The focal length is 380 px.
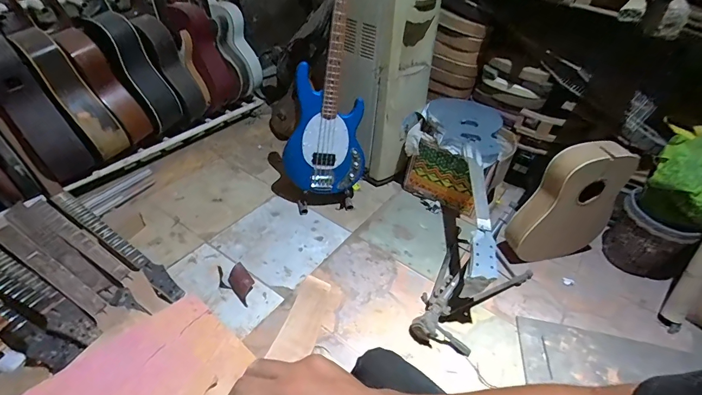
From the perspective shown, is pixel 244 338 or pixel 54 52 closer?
pixel 244 338

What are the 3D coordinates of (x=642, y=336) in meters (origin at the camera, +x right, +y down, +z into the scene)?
(0.971, 0.463, 1.267)

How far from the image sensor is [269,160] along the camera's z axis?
181.1cm

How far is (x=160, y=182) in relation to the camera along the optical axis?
1.60 meters

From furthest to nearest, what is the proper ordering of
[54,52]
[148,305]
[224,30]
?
[224,30]
[54,52]
[148,305]

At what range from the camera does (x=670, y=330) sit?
1.29m

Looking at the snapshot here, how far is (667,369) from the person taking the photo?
1.17 metres

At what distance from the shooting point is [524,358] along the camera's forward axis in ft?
3.91

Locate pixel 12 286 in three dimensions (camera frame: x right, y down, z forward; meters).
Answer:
(-0.977, 0.258, 1.097)

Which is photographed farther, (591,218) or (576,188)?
(591,218)

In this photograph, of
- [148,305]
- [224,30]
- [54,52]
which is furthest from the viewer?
[224,30]

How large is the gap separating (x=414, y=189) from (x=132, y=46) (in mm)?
1277

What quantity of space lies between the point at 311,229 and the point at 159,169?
736 mm

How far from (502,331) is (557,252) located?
1.435 ft

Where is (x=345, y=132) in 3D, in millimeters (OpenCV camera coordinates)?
(-20, -250, 1449)

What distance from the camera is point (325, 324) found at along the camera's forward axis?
1.20 metres

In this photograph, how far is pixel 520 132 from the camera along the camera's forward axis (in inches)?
63.02

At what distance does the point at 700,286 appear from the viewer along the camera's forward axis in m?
1.22

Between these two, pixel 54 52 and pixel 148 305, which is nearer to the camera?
pixel 148 305

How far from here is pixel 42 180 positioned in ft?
4.38

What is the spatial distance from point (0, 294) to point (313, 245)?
3.087 feet

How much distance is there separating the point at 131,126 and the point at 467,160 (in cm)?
136.1

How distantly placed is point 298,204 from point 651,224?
1.30m
